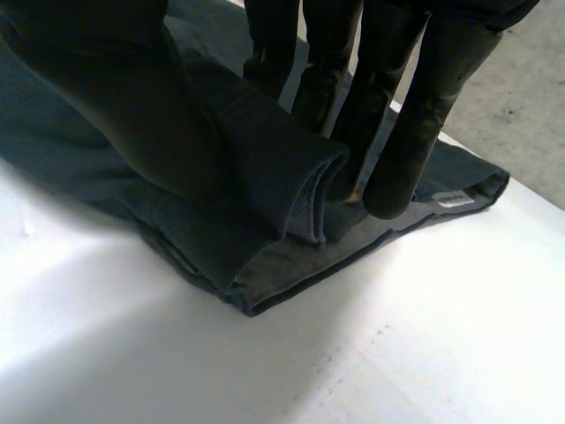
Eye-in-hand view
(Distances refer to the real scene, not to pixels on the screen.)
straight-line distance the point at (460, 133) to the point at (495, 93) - 3.1 inches
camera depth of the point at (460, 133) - 23.0 inches
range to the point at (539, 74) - 19.9 inches
